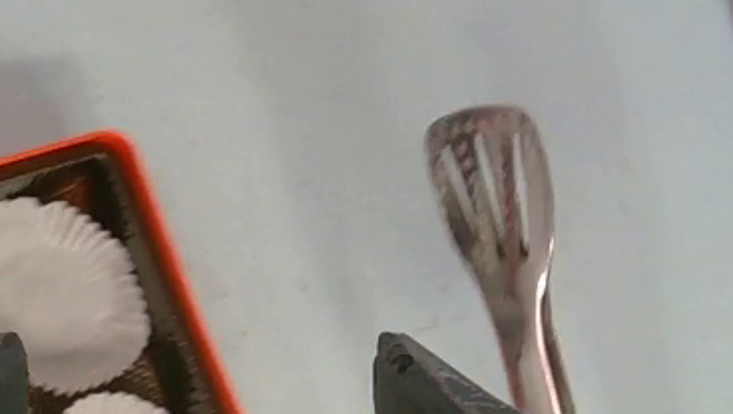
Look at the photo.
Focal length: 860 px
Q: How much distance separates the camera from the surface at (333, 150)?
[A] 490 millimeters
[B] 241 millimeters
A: A
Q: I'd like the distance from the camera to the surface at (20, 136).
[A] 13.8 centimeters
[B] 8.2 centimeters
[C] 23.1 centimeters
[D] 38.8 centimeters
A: D
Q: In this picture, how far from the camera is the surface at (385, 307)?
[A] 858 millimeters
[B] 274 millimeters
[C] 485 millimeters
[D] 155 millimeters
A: C
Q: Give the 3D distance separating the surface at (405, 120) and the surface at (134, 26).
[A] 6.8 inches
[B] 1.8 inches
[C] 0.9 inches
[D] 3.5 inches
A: A
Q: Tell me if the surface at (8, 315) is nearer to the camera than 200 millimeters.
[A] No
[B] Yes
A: A
